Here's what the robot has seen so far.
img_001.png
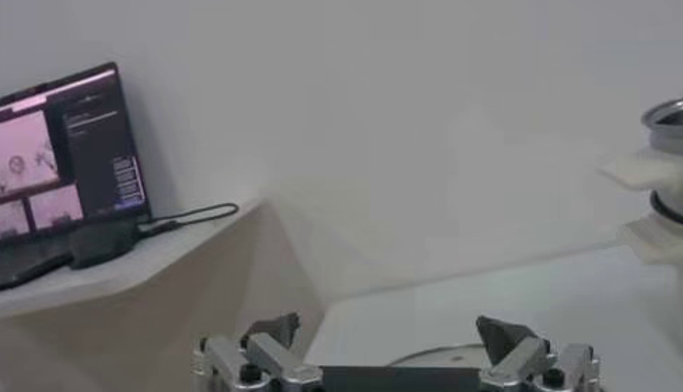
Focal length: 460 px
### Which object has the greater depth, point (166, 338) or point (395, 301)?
point (166, 338)

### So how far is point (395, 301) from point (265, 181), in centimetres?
28.5

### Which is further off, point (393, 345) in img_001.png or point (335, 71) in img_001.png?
point (335, 71) in img_001.png

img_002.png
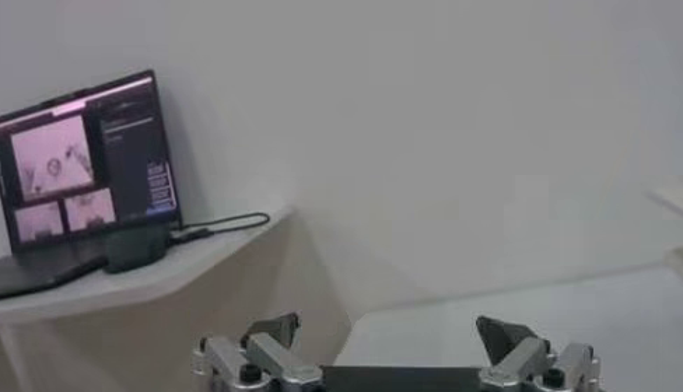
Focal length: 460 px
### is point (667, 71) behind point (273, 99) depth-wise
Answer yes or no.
No

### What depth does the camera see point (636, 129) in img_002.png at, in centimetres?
60.6

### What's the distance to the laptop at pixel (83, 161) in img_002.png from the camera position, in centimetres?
80.6

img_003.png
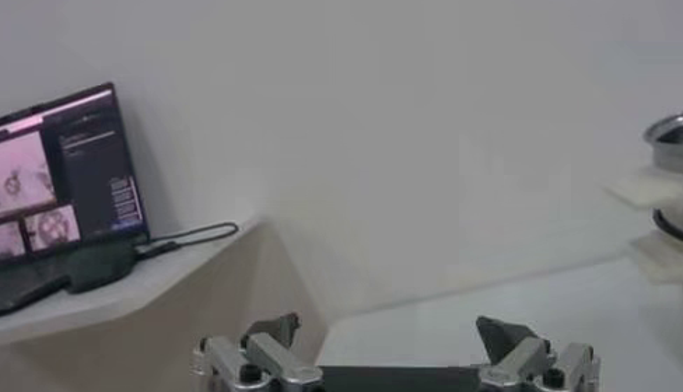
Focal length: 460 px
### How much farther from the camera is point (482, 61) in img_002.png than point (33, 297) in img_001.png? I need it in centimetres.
18.2

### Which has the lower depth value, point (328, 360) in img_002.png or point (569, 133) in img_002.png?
point (569, 133) in img_002.png

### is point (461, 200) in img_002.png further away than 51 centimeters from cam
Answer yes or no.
Yes

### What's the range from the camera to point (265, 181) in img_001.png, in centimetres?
76.3

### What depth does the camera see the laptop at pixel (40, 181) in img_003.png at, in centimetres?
78.7

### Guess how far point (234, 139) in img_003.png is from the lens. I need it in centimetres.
74.9

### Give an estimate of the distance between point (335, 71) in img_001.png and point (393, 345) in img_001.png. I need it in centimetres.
40.2

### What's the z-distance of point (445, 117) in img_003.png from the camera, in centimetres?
67.3

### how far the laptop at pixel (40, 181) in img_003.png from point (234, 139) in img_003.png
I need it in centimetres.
33.2

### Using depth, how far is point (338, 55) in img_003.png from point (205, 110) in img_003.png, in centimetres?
23.1

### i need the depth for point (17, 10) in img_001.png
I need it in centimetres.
79.8

